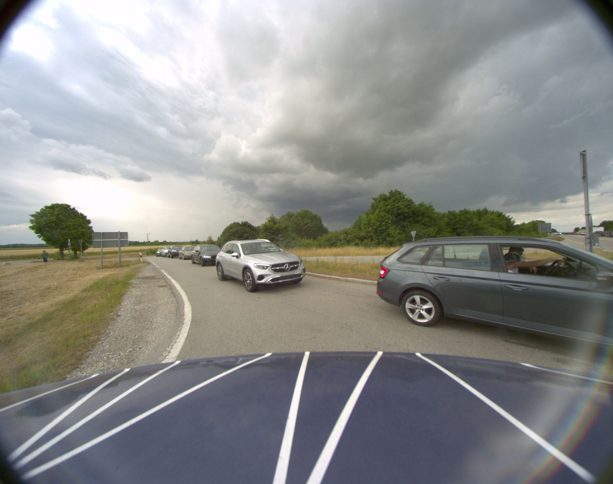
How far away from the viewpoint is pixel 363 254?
2349cm

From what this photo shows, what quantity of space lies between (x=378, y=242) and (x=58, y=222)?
4601 centimetres

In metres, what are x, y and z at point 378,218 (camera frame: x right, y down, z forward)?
(11.02, -3.99, 33.64)

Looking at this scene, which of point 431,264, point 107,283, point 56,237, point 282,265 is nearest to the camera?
point 431,264

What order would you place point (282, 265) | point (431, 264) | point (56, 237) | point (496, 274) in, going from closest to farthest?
1. point (496, 274)
2. point (431, 264)
3. point (282, 265)
4. point (56, 237)

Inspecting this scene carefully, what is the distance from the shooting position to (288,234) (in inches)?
1408

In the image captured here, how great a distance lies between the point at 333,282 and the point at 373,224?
27555 millimetres

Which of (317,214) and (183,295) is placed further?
(317,214)

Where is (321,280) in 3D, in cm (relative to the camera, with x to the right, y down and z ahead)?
(53, 141, 836)

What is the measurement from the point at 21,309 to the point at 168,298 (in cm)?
405

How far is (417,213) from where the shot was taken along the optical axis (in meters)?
35.1

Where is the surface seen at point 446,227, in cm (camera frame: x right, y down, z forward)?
(2157, -266, 3350)

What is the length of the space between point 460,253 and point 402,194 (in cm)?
3669

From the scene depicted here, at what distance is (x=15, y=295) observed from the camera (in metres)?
8.36

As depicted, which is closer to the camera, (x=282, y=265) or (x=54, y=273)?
(x=282, y=265)

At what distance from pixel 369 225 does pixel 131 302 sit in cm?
3196

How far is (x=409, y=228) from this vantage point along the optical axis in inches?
1280

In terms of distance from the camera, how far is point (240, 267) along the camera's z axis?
6794 millimetres

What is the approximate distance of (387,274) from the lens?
3995 millimetres

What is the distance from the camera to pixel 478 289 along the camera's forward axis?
300cm

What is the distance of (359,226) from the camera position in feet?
115

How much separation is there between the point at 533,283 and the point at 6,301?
14774 millimetres

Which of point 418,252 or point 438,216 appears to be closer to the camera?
point 418,252
